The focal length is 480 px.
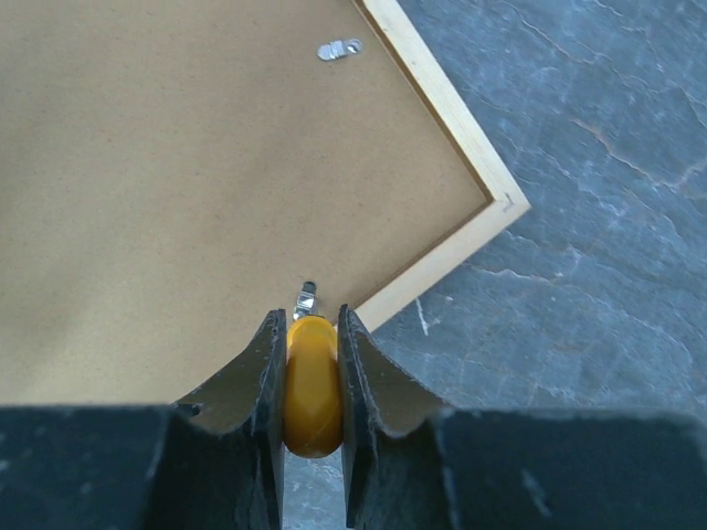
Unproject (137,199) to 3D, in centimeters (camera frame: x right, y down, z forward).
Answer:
(-10.7, -3.3, 22.9)

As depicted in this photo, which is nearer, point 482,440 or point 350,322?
point 482,440

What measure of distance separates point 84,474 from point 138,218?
221 mm

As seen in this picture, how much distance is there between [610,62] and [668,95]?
0.140 ft

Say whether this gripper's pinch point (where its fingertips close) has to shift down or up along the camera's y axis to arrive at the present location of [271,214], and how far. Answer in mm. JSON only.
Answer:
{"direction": "up", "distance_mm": 43}

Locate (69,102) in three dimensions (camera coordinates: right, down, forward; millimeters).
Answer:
(-137, -78, 219)

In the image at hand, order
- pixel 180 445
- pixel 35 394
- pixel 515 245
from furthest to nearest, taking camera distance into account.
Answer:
pixel 515 245 → pixel 35 394 → pixel 180 445

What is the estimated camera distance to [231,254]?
24.1 cm

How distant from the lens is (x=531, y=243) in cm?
28.2

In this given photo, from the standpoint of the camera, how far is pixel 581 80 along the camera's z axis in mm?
283

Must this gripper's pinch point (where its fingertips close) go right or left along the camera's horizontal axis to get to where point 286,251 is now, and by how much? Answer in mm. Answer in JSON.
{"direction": "left", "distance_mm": 23}

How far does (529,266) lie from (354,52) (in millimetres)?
154

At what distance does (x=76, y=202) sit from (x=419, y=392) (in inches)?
8.24

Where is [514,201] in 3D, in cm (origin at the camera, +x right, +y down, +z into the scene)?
(8.7, -3.5, 26.7)

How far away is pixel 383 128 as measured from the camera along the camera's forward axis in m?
0.255

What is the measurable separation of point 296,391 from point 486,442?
0.055m

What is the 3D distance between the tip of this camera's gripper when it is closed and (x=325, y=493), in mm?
93

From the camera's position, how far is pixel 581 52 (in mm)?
282

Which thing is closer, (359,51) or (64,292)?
(64,292)

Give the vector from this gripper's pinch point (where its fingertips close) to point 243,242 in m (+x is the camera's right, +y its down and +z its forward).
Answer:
(-0.044, -0.029, 0.093)

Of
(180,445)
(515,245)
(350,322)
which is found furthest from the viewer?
(515,245)

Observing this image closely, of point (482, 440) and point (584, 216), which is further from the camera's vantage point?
point (584, 216)

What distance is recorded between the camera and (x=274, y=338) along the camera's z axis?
4.45 inches

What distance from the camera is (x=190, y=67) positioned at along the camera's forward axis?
231 mm

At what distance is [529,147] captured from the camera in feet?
0.913

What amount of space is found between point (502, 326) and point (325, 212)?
122mm

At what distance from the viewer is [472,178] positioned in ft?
0.878
